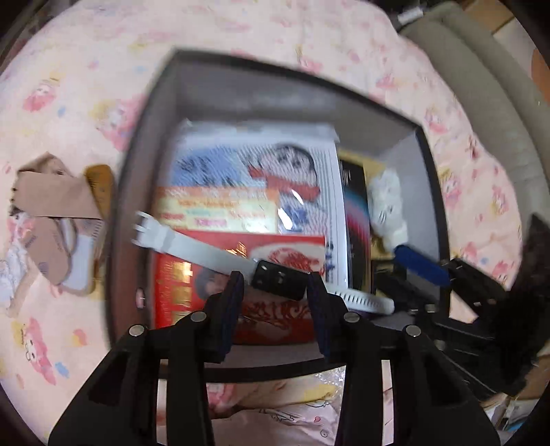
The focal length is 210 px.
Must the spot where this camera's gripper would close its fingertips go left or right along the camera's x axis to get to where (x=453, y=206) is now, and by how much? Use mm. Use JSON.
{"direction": "right", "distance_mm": 467}

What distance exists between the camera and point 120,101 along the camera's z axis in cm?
23.8

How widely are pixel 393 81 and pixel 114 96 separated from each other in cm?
75.5

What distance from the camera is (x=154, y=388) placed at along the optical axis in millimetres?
53

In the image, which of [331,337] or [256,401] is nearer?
[331,337]

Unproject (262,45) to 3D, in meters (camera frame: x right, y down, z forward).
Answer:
(-0.024, -0.428, 0.367)

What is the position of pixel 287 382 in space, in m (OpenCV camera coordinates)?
(0.020, 0.215, 0.228)

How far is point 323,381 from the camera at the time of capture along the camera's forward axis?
241mm

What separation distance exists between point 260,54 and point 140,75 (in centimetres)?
25.7

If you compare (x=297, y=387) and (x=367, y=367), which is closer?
(x=367, y=367)

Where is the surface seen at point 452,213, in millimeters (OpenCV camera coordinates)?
(456, -29, 393)

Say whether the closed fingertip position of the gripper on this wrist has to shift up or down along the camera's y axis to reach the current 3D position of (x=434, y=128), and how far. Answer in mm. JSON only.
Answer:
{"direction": "up", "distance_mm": 321}

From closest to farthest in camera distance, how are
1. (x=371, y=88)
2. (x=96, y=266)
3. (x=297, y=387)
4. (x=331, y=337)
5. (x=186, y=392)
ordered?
(x=186, y=392)
(x=331, y=337)
(x=96, y=266)
(x=297, y=387)
(x=371, y=88)

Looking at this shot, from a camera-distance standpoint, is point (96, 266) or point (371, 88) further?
point (371, 88)

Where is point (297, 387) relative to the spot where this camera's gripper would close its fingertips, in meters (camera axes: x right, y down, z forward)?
(0.035, 0.194, 0.099)

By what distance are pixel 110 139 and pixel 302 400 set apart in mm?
477

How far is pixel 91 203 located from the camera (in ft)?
0.653

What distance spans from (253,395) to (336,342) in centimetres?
23.5

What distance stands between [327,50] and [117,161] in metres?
0.610

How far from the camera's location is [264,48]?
1.198 ft

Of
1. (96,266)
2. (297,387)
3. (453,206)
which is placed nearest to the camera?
(96,266)

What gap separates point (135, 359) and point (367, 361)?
80 millimetres

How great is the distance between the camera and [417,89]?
0.486 meters

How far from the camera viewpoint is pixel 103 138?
0.222m

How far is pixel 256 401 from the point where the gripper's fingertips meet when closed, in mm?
218

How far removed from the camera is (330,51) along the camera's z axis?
44.9 cm

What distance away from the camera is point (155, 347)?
0.064 metres
